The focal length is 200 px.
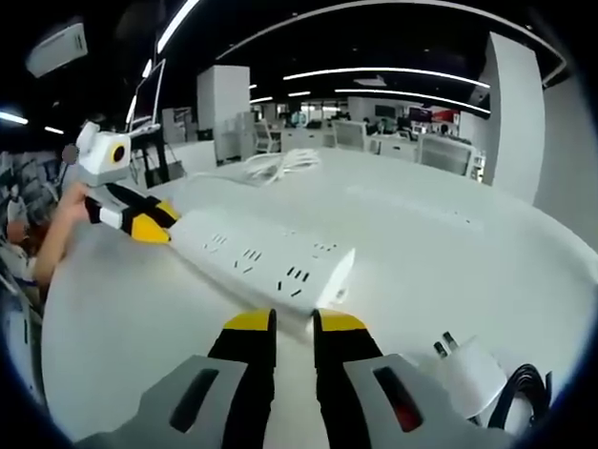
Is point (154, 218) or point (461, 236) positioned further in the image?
point (461, 236)

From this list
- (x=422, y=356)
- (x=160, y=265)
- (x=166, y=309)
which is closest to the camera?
(x=422, y=356)

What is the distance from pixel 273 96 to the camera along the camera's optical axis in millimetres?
4726

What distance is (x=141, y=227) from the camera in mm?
178

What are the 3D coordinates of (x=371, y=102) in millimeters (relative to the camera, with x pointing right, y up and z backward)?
(1840, 3080, -4198)

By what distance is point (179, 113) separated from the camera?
426.8 centimetres

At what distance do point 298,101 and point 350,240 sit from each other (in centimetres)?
558.7

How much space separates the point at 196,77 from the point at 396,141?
16.843 ft

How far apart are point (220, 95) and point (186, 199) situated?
15.475 ft

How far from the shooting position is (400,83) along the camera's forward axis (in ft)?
11.762

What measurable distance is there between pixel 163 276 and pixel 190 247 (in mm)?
45

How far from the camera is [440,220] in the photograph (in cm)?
28.2

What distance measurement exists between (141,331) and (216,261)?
9.8 cm

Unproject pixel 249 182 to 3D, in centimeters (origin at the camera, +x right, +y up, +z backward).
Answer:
(-11.2, 9.5, -44.1)

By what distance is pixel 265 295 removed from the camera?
0.475 ft

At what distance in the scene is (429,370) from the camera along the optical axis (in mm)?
90

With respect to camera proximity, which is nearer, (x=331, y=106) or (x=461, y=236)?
(x=461, y=236)

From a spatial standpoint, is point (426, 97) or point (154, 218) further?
point (426, 97)

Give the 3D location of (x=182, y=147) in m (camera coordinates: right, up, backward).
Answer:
(-1.168, 0.778, -1.685)

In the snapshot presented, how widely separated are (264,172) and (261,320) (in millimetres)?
420

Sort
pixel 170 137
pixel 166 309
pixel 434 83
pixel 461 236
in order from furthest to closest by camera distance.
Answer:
pixel 170 137 > pixel 434 83 > pixel 461 236 > pixel 166 309

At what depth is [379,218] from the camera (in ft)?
0.947

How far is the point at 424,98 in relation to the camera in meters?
3.528
